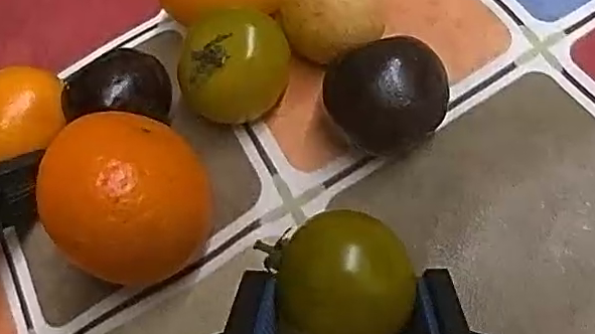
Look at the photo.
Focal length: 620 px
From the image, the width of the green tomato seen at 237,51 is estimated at 0.027 m.
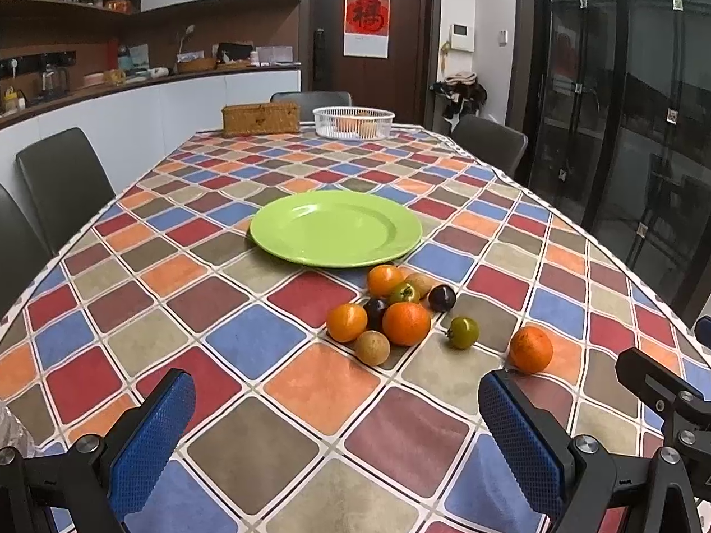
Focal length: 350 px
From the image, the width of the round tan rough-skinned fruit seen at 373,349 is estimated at 0.028 m.
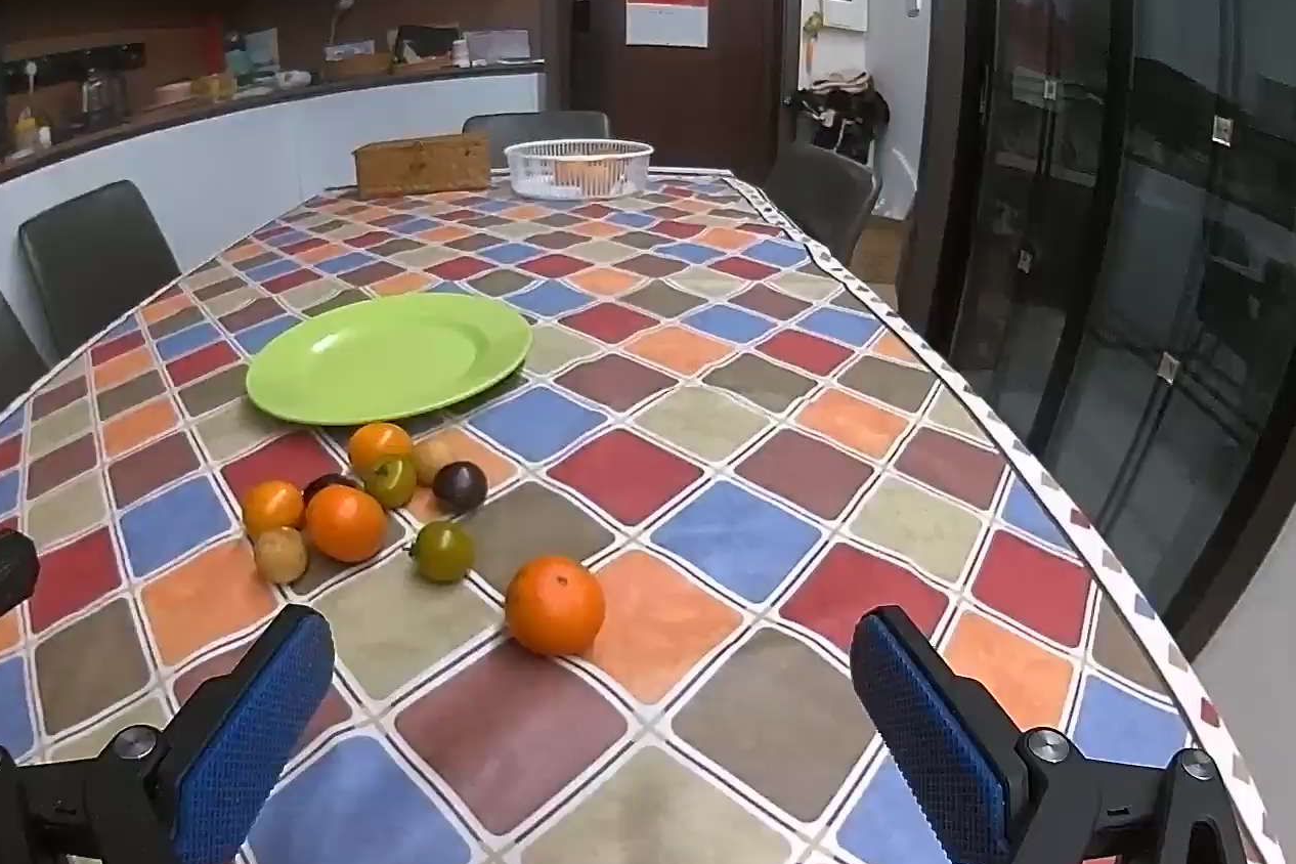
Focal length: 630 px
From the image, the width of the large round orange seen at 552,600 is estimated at 0.039 m.
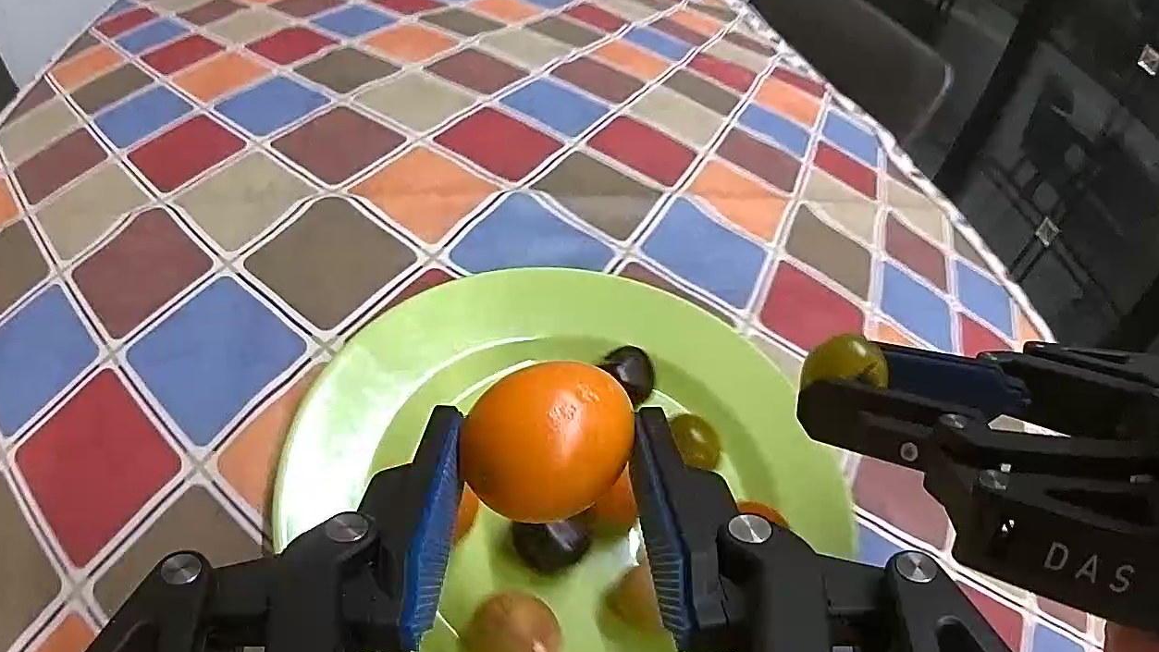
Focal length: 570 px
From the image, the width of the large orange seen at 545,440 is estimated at 0.035 m.
